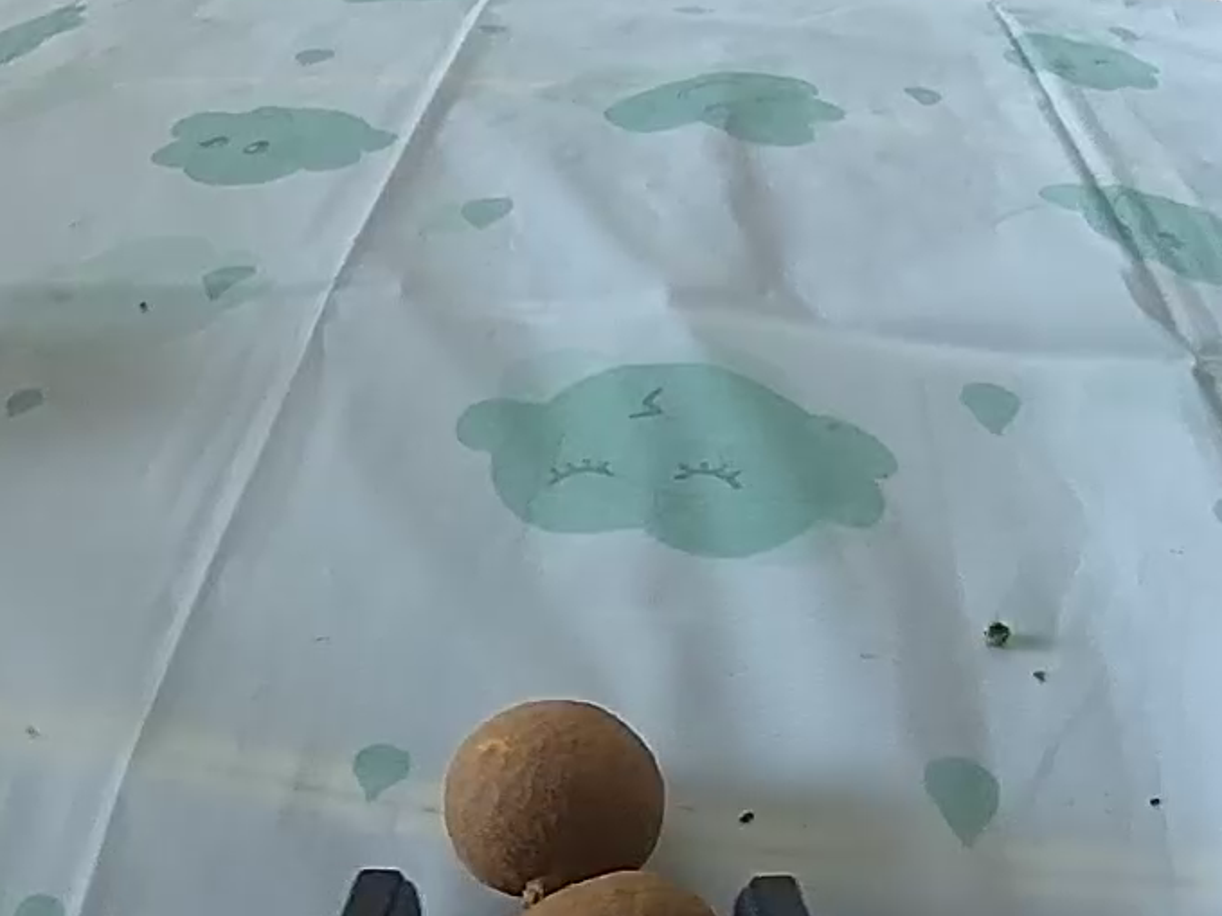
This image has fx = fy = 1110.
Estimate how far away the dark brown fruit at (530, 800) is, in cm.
12.2
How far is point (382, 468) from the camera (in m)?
0.175
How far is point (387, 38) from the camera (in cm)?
29.9
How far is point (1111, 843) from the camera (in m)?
0.132
